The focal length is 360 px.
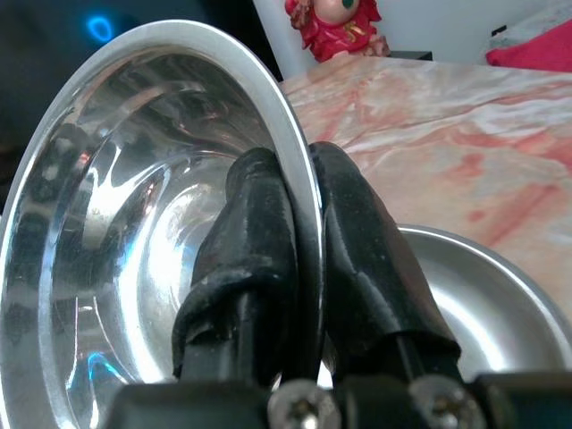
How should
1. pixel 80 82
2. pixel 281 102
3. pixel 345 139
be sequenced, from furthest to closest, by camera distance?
pixel 345 139
pixel 80 82
pixel 281 102

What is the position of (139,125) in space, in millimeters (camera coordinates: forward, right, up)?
(139, -57, 32)

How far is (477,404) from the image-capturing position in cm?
5.2

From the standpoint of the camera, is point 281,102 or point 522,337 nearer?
point 281,102

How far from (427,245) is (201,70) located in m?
0.170

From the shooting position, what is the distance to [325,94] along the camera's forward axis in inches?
25.16

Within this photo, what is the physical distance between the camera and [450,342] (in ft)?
0.208

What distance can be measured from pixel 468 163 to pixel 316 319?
30.4cm

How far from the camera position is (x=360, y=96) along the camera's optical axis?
0.564m

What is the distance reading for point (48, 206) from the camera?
144 millimetres

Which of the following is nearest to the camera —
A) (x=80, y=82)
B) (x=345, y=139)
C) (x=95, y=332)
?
(x=80, y=82)

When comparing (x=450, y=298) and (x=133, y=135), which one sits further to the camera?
(x=450, y=298)

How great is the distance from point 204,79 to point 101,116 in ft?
0.174

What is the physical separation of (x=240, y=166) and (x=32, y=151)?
105 millimetres

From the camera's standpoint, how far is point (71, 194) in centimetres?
14.6

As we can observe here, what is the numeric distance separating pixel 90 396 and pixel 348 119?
44.5 cm

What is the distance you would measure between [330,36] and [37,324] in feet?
4.044

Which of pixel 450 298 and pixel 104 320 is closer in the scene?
pixel 104 320

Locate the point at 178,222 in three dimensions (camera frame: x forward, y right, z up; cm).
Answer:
(14.5, -4.3, -0.6)

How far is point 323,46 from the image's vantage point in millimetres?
1209

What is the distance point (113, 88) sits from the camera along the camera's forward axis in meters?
0.127

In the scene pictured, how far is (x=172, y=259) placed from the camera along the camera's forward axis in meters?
0.144

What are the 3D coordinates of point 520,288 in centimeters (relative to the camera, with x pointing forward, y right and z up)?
(16.9, 11.1, -3.8)
